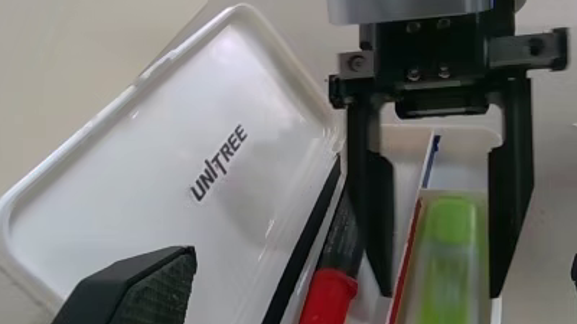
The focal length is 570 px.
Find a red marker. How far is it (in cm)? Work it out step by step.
Pixel: (335, 287)
Opposite edges: (316, 268), (356, 282)
Size in the image = √((356 - 316)² + (282 - 268)²) = 42 px
Actual size ≈ 1.7 cm
Distance from the camera = focal length × actual size / size in the image = 570 × 1.7 / 42 = 23.1 cm
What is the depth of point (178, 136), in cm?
24.4
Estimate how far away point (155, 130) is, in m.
0.23
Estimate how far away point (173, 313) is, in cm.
9.2
